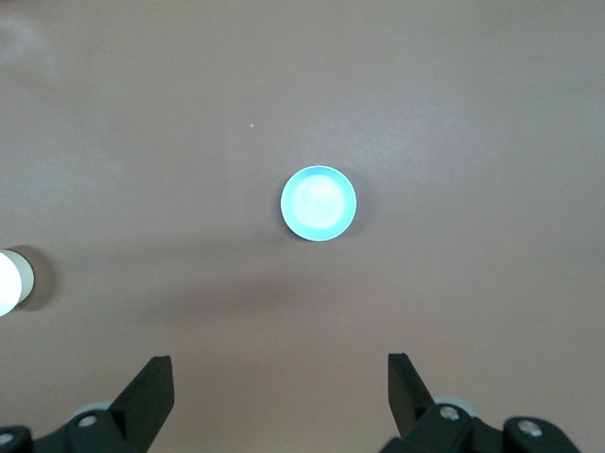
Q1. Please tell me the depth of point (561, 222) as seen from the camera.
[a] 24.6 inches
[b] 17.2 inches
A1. a

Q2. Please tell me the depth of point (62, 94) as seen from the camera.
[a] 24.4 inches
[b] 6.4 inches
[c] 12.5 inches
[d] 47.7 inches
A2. a

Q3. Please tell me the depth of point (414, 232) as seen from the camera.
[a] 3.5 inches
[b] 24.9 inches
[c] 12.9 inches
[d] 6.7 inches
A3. b

